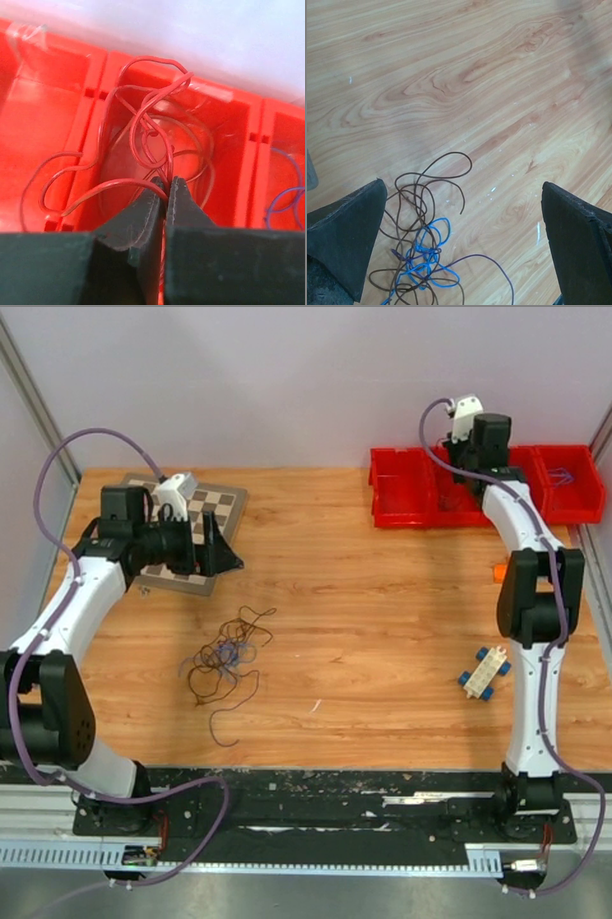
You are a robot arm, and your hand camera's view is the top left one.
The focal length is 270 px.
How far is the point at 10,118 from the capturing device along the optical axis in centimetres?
24.9

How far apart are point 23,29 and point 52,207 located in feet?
0.39

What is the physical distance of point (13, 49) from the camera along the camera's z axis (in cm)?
19.7

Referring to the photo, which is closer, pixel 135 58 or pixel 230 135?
pixel 135 58

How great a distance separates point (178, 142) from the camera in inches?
10.45

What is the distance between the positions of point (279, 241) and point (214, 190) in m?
0.21

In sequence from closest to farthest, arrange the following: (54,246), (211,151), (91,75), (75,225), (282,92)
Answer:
1. (54,246)
2. (75,225)
3. (91,75)
4. (282,92)
5. (211,151)

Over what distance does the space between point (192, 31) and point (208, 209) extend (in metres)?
0.14

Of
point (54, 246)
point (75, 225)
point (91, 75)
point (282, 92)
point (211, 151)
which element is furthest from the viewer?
point (211, 151)

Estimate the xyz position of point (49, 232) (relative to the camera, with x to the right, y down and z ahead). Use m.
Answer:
(-0.013, 0.010, 0.035)

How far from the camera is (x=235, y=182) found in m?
0.20

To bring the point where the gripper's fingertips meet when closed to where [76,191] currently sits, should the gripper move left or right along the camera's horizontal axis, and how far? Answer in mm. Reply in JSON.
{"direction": "left", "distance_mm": 53}

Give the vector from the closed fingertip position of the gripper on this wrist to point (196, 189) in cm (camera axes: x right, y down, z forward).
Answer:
(3.5, 1.8, 11.0)

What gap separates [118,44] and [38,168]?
0.12m

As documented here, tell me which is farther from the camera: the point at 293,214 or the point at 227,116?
the point at 293,214

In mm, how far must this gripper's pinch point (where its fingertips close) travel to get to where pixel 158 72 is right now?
87

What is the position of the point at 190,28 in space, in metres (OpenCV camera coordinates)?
(0.025, -0.080, 0.172)

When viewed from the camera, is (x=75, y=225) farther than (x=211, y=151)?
No

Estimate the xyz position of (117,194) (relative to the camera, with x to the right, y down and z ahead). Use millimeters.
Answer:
(-30, 36, 242)

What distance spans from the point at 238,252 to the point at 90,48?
0.19m

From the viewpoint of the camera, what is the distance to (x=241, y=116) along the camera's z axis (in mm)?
214

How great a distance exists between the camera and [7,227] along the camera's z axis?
0.23 metres

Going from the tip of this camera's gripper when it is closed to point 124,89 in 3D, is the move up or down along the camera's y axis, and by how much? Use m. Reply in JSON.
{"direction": "up", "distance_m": 0.063}

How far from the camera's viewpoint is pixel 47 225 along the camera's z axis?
16.5 centimetres

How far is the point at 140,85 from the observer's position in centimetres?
20.4

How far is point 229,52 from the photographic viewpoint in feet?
0.60

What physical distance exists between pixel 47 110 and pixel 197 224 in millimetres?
213
